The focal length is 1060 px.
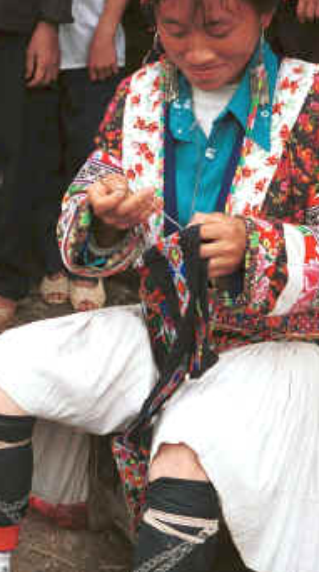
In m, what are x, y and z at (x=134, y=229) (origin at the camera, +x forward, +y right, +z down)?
(2.24, -0.05, -0.12)

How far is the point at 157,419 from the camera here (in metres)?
2.15

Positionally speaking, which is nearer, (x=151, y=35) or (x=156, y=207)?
(x=156, y=207)

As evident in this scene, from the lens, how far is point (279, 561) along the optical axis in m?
2.19

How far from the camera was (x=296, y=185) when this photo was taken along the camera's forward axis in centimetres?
222

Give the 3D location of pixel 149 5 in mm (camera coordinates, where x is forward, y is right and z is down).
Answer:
(2189, -21, -569)

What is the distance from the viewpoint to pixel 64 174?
14.9 ft

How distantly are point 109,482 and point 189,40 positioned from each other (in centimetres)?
111

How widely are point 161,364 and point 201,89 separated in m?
0.59

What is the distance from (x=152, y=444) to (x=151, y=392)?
13 centimetres

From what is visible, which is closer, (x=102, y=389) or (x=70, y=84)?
(x=102, y=389)

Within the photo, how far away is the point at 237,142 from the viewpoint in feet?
7.36

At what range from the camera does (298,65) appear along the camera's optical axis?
2.28 meters

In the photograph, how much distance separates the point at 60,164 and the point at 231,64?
2.37m

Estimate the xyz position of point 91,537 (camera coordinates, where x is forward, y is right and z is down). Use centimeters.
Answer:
(274, -18, 66)

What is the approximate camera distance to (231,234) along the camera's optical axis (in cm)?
195

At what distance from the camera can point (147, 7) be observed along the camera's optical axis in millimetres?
2215

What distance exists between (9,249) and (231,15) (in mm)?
2195

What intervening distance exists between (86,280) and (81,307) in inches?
4.3

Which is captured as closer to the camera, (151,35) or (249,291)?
(249,291)

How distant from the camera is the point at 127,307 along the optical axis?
2423 mm
